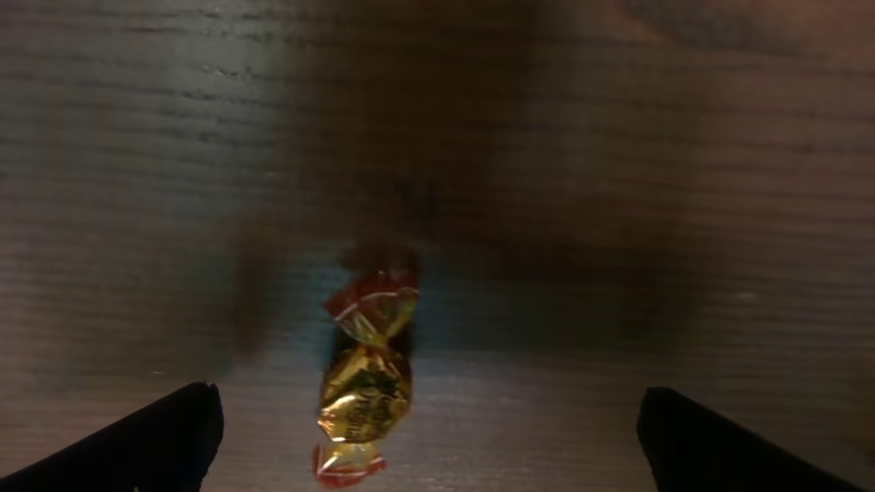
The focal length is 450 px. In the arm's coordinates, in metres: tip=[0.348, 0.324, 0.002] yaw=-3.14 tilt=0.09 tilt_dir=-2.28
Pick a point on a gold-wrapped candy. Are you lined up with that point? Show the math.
Gold-wrapped candy: at (365, 383)
Spot straight below the gripper: (433, 348)
Offset right in the image ≈ -0.015 m
Offset up in the image ≈ 0.002 m
Image right, in the arm's axes = (cos(yaw), sin(yaw)) = (cos(-3.14), sin(-3.14)) = (-1.000, -0.002)
Image up, in the arm's axes = (-sin(yaw), cos(yaw)) = (0.002, -1.000)
Move = offset right × image right + offset up × image up = -0.015 × (-1.000, -0.002) + 0.002 × (0.002, -1.000) = (0.015, -0.002) m
New position = tip + move = (0.348, 0.324) + (0.015, -0.002) = (0.363, 0.322) m
Length of the move = √(0.015² + (-0.002)²) = 0.015 m
Lined up (within 0.02 m)? 0.015 < 0.02, so yes
